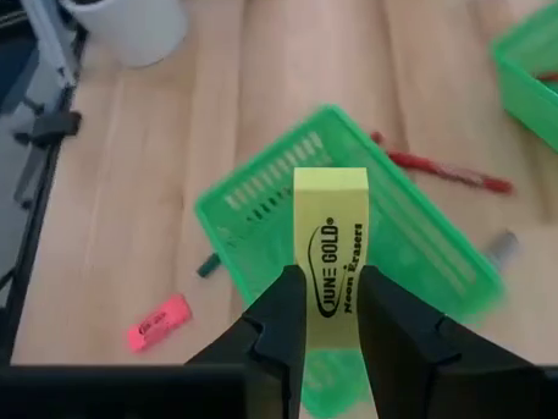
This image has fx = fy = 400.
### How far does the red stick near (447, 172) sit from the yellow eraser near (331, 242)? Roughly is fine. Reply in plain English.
It comes to 20 centimeters.

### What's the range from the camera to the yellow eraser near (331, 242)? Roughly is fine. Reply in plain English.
Close to 10 centimeters.

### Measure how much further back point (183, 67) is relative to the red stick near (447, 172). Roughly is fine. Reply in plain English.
I'd say 13 centimeters.

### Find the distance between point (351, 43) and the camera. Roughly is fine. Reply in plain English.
Estimated at 34 centimeters.

